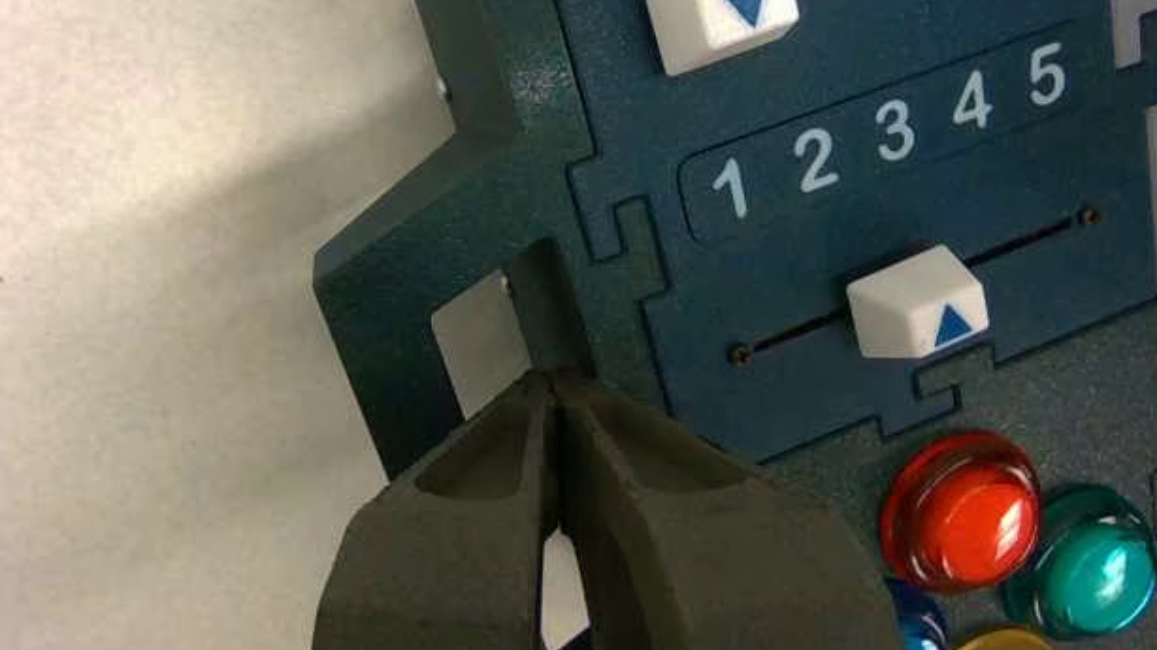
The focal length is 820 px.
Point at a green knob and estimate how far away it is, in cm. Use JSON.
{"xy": [1082, 588], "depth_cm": 15.8}
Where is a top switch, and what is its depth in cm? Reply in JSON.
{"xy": [722, 4], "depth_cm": 11.1}
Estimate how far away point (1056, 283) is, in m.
0.151
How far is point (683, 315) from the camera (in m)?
0.136
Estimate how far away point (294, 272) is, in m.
0.208
